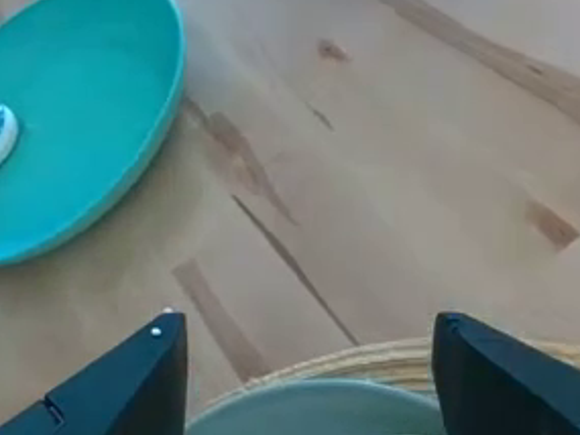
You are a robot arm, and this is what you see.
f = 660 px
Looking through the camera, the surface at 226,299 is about 285 mm away.
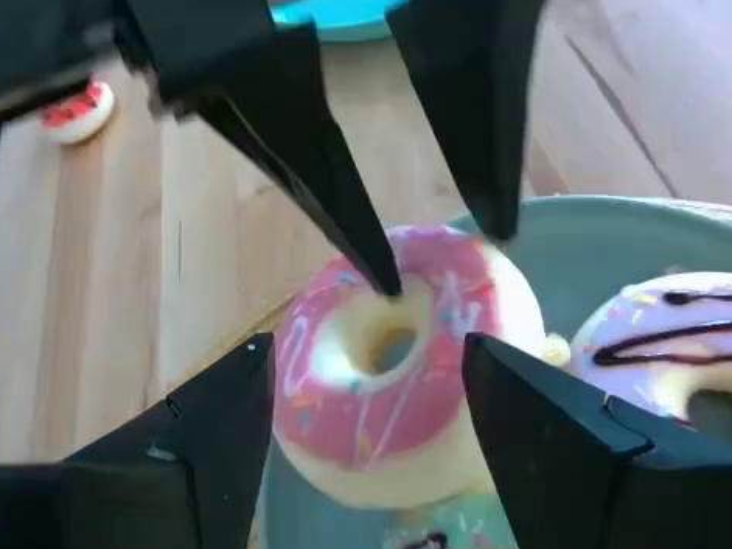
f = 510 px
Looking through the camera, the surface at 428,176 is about 230 mm away.
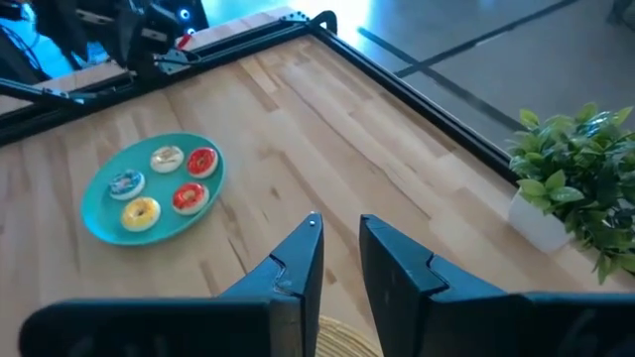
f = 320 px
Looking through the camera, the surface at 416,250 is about 79 mm away.
